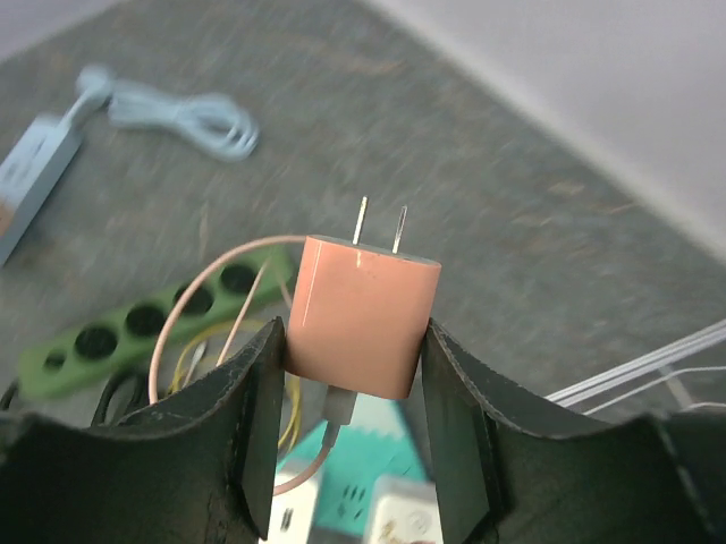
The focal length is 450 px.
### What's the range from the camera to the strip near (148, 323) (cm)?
39.6

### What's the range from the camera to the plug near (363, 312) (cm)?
13.4

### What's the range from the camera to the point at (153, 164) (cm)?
50.2

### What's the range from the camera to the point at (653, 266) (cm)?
47.5

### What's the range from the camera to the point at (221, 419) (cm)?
7.7

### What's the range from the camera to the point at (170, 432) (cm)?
6.3

